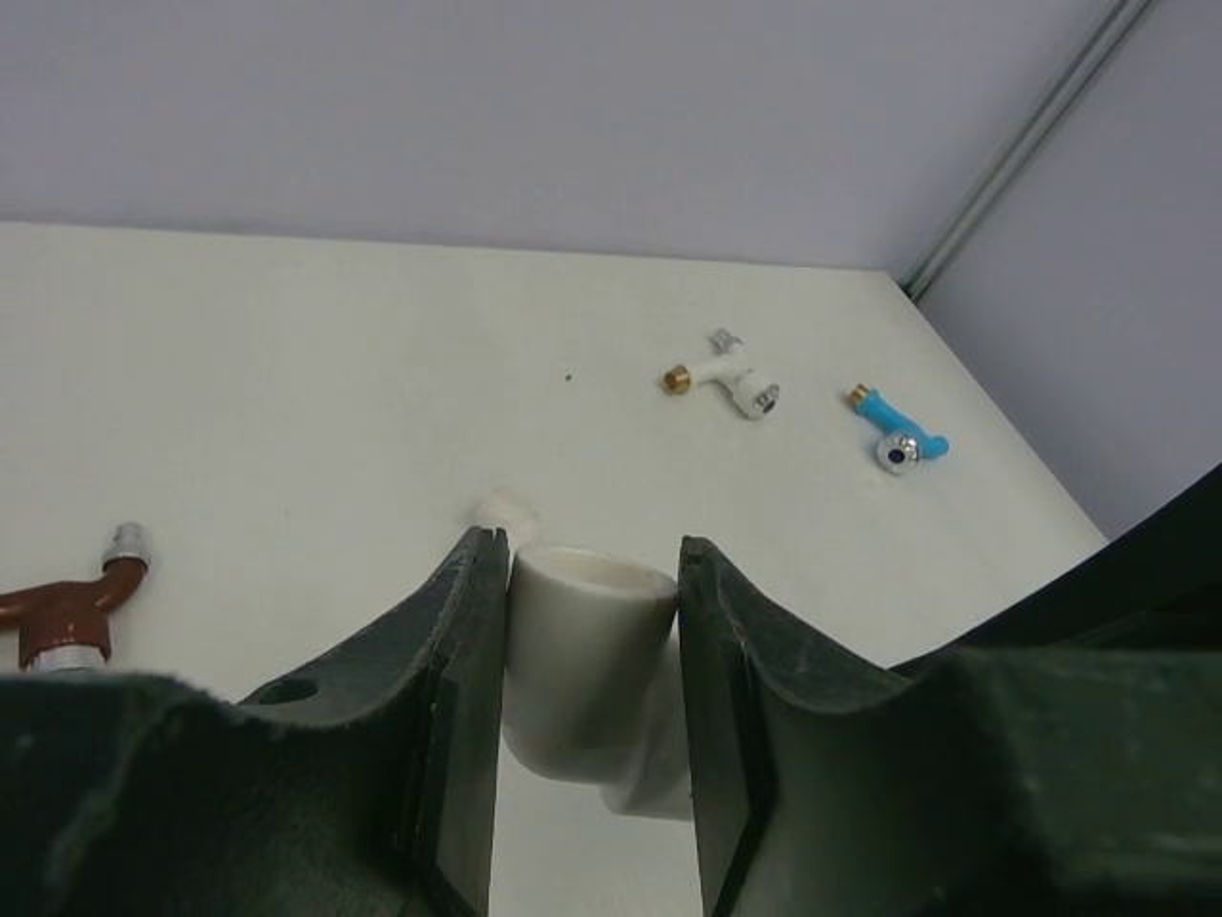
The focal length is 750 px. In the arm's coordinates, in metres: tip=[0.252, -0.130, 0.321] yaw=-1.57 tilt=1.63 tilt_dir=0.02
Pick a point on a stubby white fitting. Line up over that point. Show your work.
Stubby white fitting: pixel (592, 616)
Where the gripper would land: (594, 557)
Error right in the picture ~ -0.003 m
Error up in the picture ~ -0.019 m
Picture right, in the arm's axes = (cos(yaw), sin(yaw)) = (cos(-1.57), sin(-1.57)) = (0.001, -1.000)
Picture up, in the arm's axes = (-sin(yaw), cos(yaw)) = (1.000, 0.001)
Move = error right * picture right + error up * picture up = -0.003 * (0.001, -1.000) + (-0.019) * (1.000, 0.001) = (-0.019, 0.003) m
Goal = tip + move = (0.252, -0.130) + (-0.019, 0.003) = (0.233, -0.127) m
Distance to move = sqrt((-0.019)**2 + 0.003**2) = 0.019 m
Lined up before the move (within 0.02 m)? 0.019 < 0.02, so yes
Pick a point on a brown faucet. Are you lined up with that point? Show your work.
Brown faucet: pixel (58, 616)
Where the gripper would land: (594, 557)
Error right in the picture ~ -0.192 m
Error up in the picture ~ 0.108 m, ignoring height (the point only appears below the landing spot because of the viewpoint)
Picture right, in the arm's axes = (cos(yaw), sin(yaw)) = (cos(-1.57), sin(-1.57)) = (0.001, -1.000)
Picture up, in the arm's axes = (-sin(yaw), cos(yaw)) = (1.000, 0.001)
Move = error right * picture right + error up * picture up = -0.192 * (0.001, -1.000) + 0.108 * (1.000, 0.001) = (0.108, 0.192) m
Goal = tip + move = (0.252, -0.130) + (0.108, 0.192) = (0.360, 0.062) m
Distance to move = sqrt(0.108**2 + 0.192**2) = 0.220 m
Lined up (within 0.02 m)? 0.220 >= 0.02, so no
